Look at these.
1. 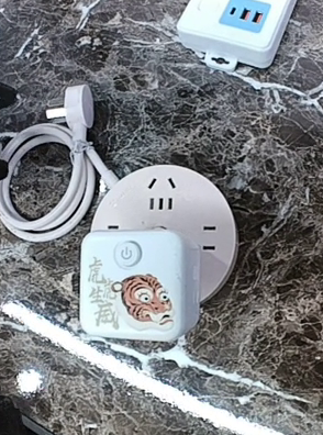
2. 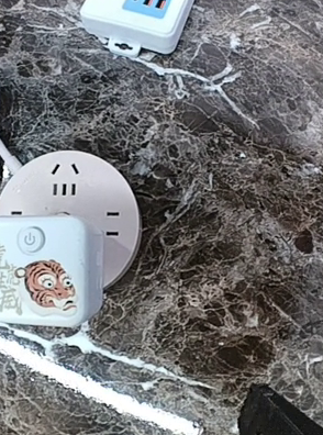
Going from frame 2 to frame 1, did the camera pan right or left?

left

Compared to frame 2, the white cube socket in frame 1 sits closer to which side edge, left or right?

right

